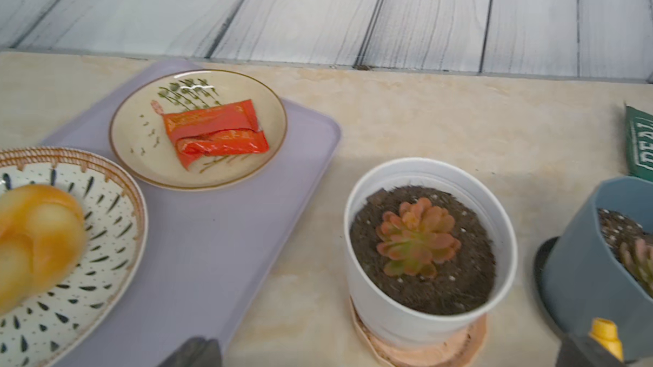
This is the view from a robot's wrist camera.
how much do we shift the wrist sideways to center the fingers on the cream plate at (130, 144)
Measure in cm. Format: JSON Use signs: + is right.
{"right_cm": -26.1}
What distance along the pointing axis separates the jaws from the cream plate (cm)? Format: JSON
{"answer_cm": 27.5}
